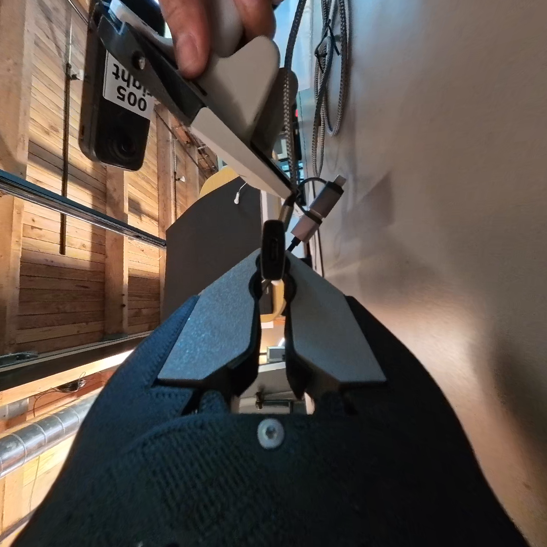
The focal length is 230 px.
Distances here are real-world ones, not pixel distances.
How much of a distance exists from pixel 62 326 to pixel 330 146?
3.422 metres

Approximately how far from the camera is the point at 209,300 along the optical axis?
0.302 ft

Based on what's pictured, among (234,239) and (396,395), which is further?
(234,239)

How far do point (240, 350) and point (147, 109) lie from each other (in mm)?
222

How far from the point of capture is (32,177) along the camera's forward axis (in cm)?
238.9

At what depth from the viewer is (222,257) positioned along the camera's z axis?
479 millimetres

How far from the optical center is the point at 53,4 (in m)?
2.785

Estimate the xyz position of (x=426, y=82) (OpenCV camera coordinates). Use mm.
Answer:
(47, -59, 71)

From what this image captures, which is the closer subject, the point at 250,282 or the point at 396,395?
the point at 396,395

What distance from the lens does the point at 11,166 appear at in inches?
79.53

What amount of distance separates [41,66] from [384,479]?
4.349 metres

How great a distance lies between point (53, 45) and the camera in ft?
9.021

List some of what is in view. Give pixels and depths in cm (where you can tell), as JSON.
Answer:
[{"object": "hub", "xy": [272, 242], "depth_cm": 9.3}, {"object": "cable", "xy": [286, 97]}]

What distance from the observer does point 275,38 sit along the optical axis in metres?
0.338

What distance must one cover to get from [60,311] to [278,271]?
11.276 feet

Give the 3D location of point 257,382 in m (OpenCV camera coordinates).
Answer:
(-0.056, 0.393, 0.831)

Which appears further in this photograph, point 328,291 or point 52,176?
point 52,176

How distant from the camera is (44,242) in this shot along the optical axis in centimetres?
244.7
